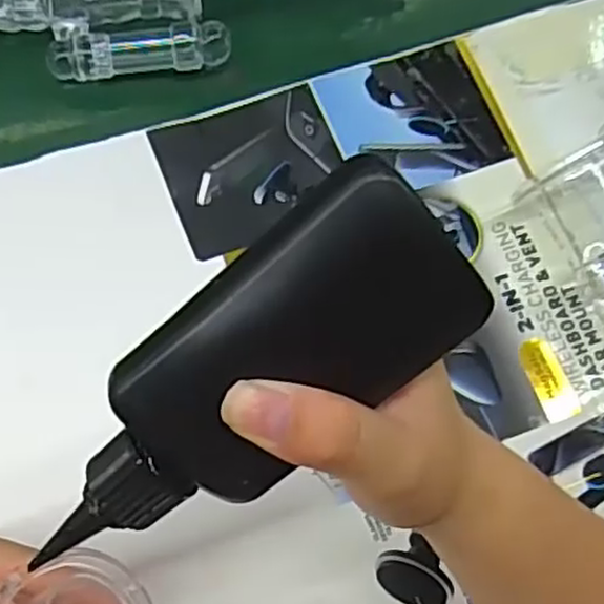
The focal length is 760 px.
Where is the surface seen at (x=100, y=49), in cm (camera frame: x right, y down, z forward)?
(-11.0, -13.4, 42.5)

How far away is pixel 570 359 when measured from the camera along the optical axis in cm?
40.0

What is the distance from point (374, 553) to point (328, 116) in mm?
233

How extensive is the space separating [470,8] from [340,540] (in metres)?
0.31

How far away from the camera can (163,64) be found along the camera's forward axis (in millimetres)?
435

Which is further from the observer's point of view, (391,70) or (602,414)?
(391,70)

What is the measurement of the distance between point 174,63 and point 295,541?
0.26 metres

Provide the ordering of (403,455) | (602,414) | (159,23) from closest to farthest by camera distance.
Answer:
(403,455), (602,414), (159,23)

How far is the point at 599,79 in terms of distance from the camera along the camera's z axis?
1.508 feet

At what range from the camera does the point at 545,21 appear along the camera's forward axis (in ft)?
1.53

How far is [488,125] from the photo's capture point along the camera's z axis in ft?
1.46

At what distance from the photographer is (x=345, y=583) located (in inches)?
13.26

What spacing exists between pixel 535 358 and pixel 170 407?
257mm

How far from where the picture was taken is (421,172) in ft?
1.41

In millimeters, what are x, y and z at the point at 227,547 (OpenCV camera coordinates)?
(-34, 113, 334)

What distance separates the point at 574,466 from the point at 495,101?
20.7 cm

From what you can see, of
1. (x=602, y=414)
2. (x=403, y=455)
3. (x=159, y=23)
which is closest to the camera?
(x=403, y=455)

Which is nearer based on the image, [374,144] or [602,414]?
[602,414]

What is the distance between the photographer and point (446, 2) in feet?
1.56

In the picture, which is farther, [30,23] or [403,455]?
[30,23]

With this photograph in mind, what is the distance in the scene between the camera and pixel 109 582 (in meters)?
0.24

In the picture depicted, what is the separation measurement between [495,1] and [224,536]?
34.0 cm

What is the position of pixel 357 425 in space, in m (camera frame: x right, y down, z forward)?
(0.013, 0.031, 0.184)
